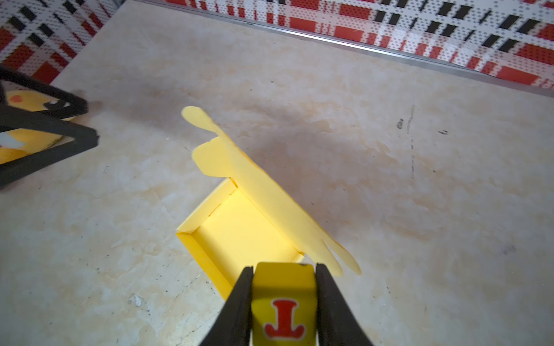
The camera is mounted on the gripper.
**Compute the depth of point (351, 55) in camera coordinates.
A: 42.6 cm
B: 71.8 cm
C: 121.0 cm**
A

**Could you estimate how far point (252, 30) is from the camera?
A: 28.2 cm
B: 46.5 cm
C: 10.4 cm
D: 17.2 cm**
B

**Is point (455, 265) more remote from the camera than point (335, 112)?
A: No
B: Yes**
A

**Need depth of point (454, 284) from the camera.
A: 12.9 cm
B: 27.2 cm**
B

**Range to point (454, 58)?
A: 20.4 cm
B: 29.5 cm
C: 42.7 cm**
C

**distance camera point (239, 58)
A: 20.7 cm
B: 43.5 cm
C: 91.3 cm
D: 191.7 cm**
B

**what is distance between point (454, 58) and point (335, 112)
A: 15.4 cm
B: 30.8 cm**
B

